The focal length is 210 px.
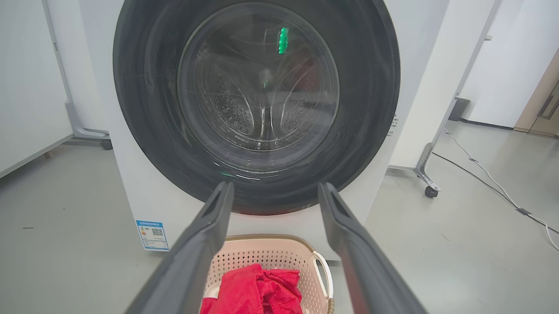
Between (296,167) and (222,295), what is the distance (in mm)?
275

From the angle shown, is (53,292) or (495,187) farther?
(495,187)

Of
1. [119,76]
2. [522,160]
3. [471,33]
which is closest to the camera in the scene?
[119,76]

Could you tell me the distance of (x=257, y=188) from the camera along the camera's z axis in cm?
44.2

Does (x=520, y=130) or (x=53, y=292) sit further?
(x=520, y=130)

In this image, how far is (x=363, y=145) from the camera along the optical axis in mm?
386

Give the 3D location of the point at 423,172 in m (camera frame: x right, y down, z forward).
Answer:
(0.709, 0.030, 1.057)

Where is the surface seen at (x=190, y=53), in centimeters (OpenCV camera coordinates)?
(-14.9, -18.8, 35.3)

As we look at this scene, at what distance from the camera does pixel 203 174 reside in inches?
17.02

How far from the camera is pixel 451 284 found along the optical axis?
588 mm

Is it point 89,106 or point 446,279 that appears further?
point 89,106

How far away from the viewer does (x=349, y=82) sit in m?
0.355

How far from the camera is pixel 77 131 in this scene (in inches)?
37.99

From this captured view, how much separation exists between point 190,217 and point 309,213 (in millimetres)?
280

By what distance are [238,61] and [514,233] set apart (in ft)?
3.881

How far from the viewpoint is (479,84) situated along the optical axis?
2.044 meters

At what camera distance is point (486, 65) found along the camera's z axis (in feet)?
6.376

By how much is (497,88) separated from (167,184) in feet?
9.729

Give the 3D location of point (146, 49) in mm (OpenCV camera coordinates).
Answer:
(-207, -183, 326)

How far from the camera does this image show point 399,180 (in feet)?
3.485

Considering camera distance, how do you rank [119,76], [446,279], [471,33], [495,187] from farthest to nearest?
[495,187]
[471,33]
[446,279]
[119,76]

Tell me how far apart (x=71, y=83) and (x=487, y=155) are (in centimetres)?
251.5

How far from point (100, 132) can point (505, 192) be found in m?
2.059
